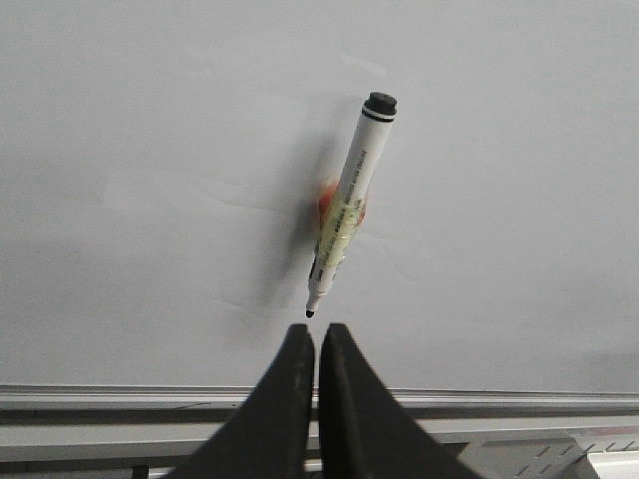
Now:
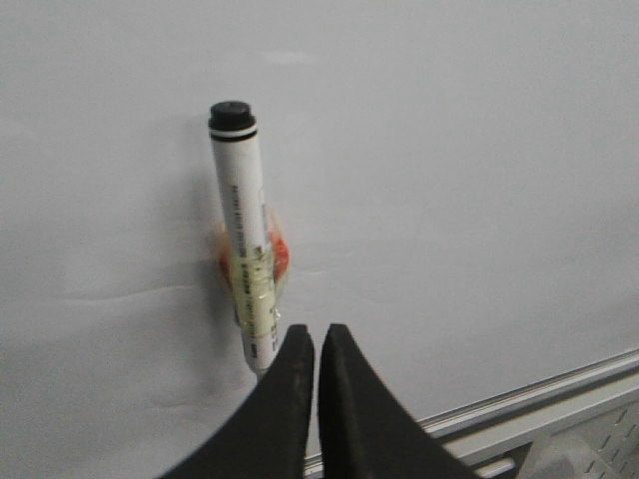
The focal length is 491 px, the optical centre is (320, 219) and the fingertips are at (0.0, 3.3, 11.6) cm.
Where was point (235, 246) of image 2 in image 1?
[345, 194]
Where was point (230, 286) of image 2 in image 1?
[321, 224]
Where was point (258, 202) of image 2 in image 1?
[373, 168]
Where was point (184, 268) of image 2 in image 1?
[290, 201]
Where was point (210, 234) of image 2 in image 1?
[317, 181]
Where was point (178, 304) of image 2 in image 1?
[275, 225]
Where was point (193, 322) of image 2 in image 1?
[278, 243]
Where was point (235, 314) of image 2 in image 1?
[315, 245]
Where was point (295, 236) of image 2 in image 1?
[372, 205]
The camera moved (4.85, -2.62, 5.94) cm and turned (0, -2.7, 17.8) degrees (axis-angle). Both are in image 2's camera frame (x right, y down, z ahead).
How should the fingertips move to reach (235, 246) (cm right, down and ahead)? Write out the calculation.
Same point in image 1: (345, 194)
Lens distortion: small
Without the rotation = (345, 194) rotated by (0, 2.7, -17.8) degrees = (359, 184)
Parallax in x = 359 - 235 = 124 px
Pixels from centre = 359 - 320 = 39 px
Depth = (focal length × move right - pixels from centre × move ahead) / parallax = (491 × 4.85 - 39 × 5.94) / 124 = (2381.35 - 231.66) / 124 = 2149.69 / 124 = 17.3 cm
Right of the camera = (x - centre x) × depth / focal length = (235 - 320) × 17.3 / 491 = -3.0 cm
Down from the camera = (y - centre y) × depth / focal length = (246 - 219) × 17.3 / 491 = 1.0 cm
From the fingertips = (right, down, depth) - fingertips = (-3.0, 1.0, 17.3) - (0.0, 3.3, 11.6) = (-3.0, -2.3, 5.7) cm
Between the fingers? no
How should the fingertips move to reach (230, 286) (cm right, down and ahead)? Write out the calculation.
Same point in image 1: (321, 224)
Lens distortion: small
Without the rotation = (321, 224) rotated by (0, 2.7, -17.8) degrees = (345, 220)
Parallax in x = 345 - 230 = 115 px
Pixels from centre = 345 - 320 = 25 px
Depth = (focal length × move right - pixels from centre × move ahead) / parallax = (491 × 4.85 - 25 × 5.94) / 115 = (2381.35 - 148.5) / 115 = 2232.85 / 115 = 19.4 cm
Right of the camera = (x - centre x) × depth / focal length = (230 - 320) × 19.4 / 491 = -3.6 cm
Down from the camera = (y - centre y) × depth / focal length = (286 - 219) × 19.4 / 491 = 2.6 cm
From the fingertips = (right, down, depth) - fingertips = (-3.6, 2.6, 19.4) - (0.0, 3.3, 11.6) = (-3.6, -0.7, 7.8) cm
Between the fingers? no
